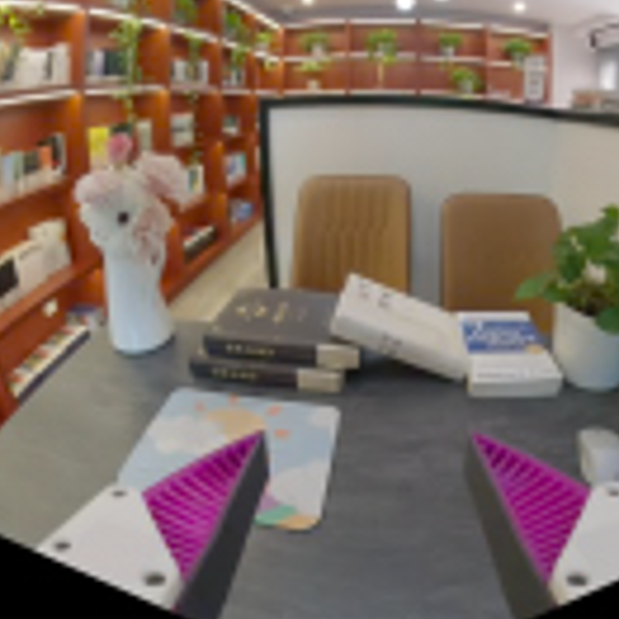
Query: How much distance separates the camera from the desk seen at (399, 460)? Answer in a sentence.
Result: In this image, the depth of the desk seen at (399, 460) is roughly 0.461 m.
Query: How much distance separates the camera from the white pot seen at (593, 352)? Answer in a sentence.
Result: In this image, the depth of the white pot seen at (593, 352) is roughly 0.480 m.
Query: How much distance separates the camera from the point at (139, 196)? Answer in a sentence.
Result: In this image, the depth of the point at (139, 196) is roughly 0.555 m.
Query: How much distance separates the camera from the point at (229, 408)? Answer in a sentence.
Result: In this image, the depth of the point at (229, 408) is roughly 0.563 m.
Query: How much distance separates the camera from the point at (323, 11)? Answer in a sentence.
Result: In this image, the depth of the point at (323, 11) is roughly 3.756 m.
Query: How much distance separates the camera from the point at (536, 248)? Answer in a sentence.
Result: In this image, the depth of the point at (536, 248) is roughly 1.102 m.
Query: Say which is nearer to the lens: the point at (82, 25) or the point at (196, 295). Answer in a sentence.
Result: When the point at (82, 25) and the point at (196, 295) are compared by distance to the camera, the closer is the point at (82, 25).
